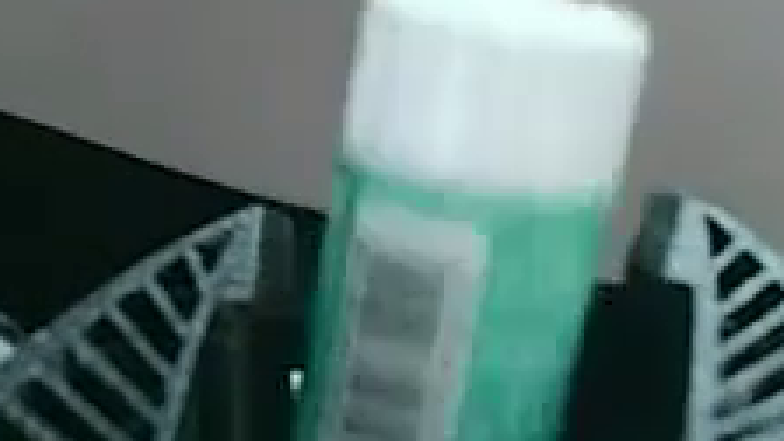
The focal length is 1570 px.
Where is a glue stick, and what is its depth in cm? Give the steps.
Location: (442, 365)
Opposite edges: (307, 384), (557, 434)
Apparent span = √((557 - 307)² + (434 - 384)²) = 255 px
Actual span ≈ 1.9 cm
Depth = focal length · actual span / apparent span = 1570 · 1.9 / 255 = 11.7 cm
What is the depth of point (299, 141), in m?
0.583
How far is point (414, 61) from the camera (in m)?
0.115
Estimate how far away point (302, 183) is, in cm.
58.9
